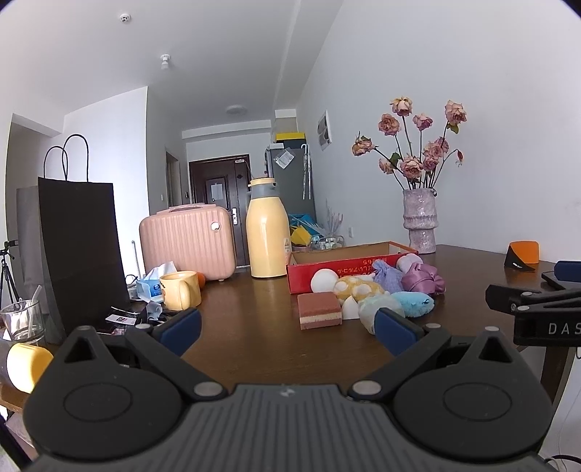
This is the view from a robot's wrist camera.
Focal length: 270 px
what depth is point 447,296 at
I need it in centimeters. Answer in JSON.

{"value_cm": 47.7}

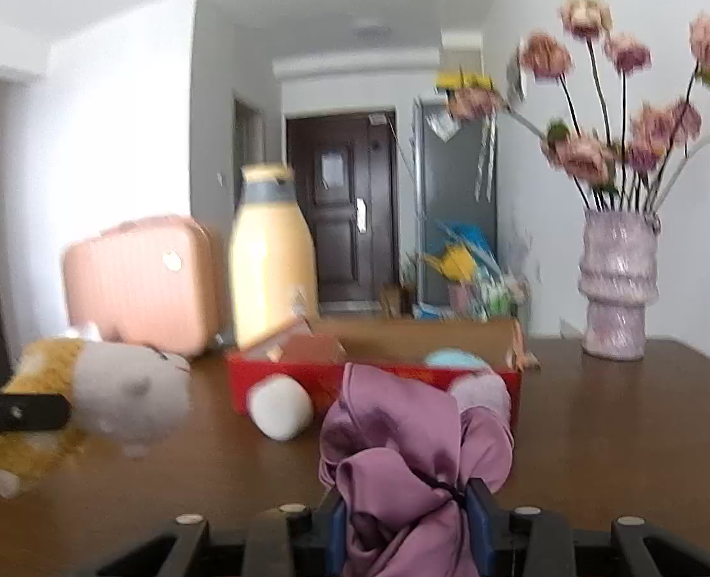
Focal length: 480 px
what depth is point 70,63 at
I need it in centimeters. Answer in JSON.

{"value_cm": 289.2}

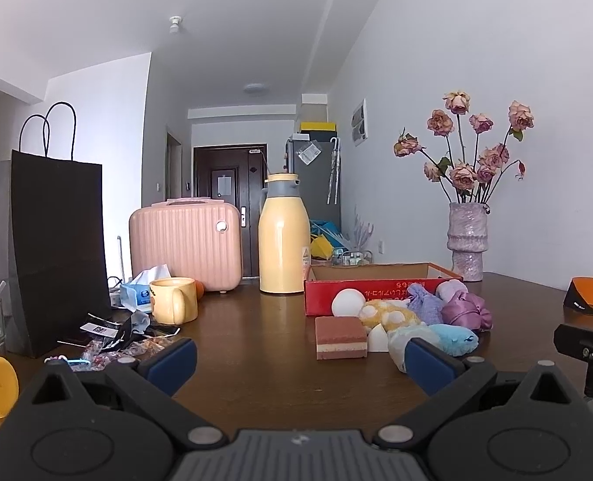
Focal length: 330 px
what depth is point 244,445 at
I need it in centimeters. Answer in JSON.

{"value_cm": 5.2}

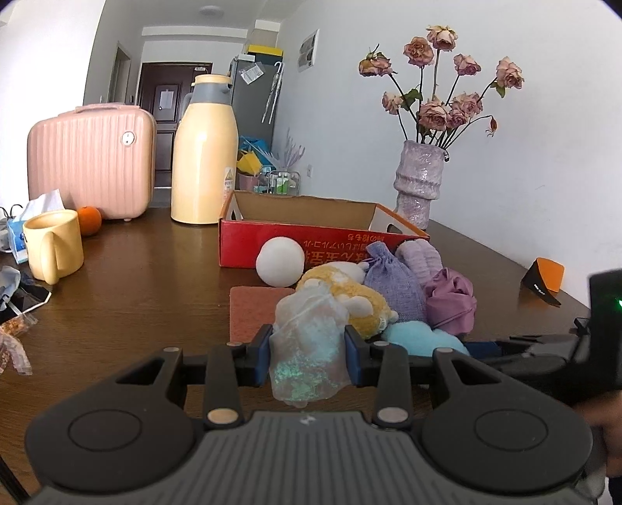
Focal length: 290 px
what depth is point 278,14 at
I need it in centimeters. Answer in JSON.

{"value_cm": 263.0}

